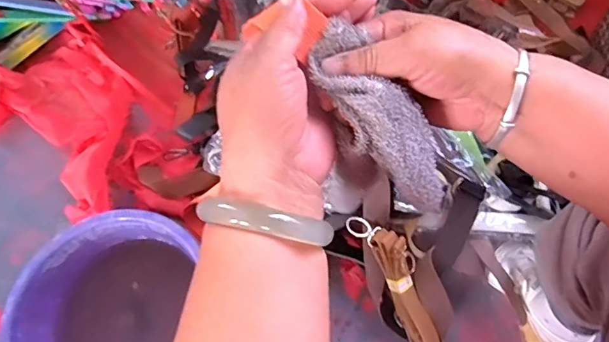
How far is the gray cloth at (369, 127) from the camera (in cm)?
28.3
